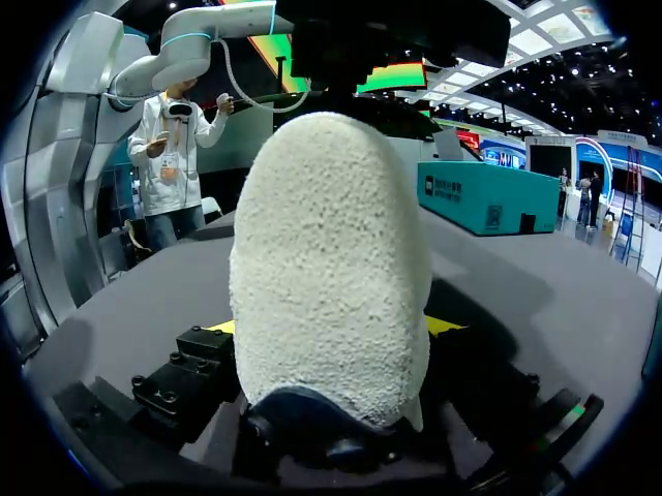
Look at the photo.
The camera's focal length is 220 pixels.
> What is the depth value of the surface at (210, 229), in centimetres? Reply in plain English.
Close to 46.4 cm.
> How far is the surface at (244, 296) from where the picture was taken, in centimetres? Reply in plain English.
It's about 5.7 cm away.
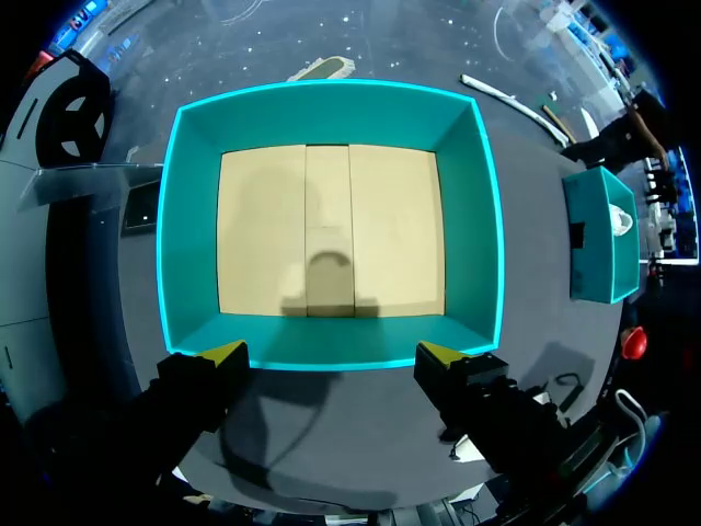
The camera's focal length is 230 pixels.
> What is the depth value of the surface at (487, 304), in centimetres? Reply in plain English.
Close to 22.2 cm.
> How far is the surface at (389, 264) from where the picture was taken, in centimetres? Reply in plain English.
It's about 33.4 cm away.
